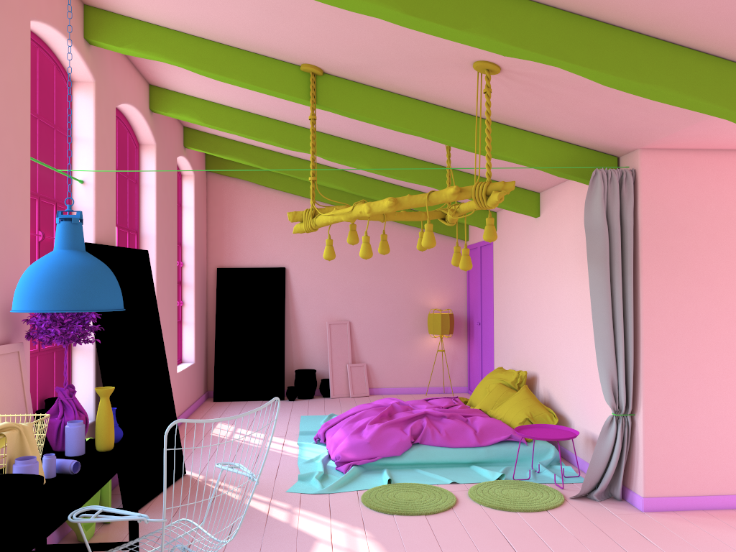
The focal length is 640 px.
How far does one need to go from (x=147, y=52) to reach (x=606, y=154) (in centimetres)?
394

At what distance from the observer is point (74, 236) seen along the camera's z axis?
3194 millimetres

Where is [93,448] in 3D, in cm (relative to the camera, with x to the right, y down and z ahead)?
(-172, 103, 400)

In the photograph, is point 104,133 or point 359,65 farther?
point 104,133

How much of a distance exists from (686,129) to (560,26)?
68.1 inches

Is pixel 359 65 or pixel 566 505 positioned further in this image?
pixel 566 505

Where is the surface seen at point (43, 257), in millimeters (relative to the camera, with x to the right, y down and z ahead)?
(-1596, -126, 3136)

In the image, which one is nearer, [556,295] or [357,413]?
[556,295]

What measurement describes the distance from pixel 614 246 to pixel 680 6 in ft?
7.92

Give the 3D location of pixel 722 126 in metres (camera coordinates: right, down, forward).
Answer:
(2.50, -1.10, 4.49)

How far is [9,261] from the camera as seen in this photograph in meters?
3.91

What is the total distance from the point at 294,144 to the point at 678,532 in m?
5.30

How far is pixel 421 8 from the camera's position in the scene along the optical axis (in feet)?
10.9

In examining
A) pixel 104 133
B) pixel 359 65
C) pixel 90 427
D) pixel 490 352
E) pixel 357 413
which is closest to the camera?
pixel 359 65

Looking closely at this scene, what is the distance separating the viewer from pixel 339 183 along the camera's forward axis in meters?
9.15

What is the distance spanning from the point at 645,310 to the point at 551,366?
6.94 feet

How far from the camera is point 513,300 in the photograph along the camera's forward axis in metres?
8.52

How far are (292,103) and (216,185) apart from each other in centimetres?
475

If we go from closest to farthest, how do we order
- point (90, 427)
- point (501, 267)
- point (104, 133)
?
point (90, 427) < point (104, 133) < point (501, 267)

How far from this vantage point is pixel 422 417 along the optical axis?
6801 millimetres

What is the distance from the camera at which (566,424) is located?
22.1 feet

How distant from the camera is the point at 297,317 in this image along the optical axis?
1093cm

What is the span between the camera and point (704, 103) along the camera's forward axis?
3.45m
